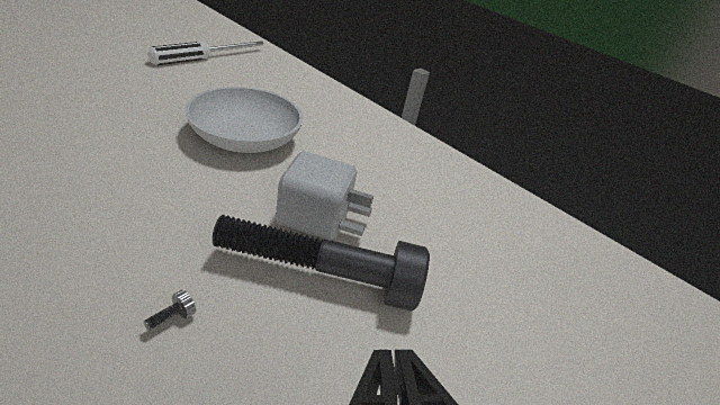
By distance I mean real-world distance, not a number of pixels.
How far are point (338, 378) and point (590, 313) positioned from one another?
0.571 ft

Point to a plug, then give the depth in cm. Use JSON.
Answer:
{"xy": [321, 197], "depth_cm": 28.5}

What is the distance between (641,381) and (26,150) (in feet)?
1.396

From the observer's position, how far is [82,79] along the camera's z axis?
1.386 feet

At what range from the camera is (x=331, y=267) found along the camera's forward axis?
260mm

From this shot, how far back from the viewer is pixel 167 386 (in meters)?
0.211

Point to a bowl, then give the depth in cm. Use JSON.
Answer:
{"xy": [243, 118], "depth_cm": 40.9}

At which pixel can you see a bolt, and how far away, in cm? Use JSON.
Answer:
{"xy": [333, 258], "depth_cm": 25.9}

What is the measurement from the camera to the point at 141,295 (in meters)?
0.248

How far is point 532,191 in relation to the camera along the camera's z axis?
202.1 cm

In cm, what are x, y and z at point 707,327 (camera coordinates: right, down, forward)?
(23.1, 8.3, 30.6)

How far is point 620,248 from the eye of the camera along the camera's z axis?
1.186ft

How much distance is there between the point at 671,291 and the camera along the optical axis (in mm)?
330

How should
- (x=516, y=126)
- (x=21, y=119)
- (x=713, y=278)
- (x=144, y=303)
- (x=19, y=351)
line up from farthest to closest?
(x=516, y=126), (x=713, y=278), (x=21, y=119), (x=144, y=303), (x=19, y=351)

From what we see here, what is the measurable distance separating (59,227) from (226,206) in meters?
0.098

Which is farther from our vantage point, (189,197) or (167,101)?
(167,101)

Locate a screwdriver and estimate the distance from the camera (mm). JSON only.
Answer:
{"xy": [189, 52], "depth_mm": 482}

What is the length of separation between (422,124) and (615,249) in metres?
2.050

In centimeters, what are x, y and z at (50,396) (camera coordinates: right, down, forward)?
(-13.3, 8.4, 19.9)

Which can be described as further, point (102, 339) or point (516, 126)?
point (516, 126)

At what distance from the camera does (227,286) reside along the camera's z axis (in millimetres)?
263
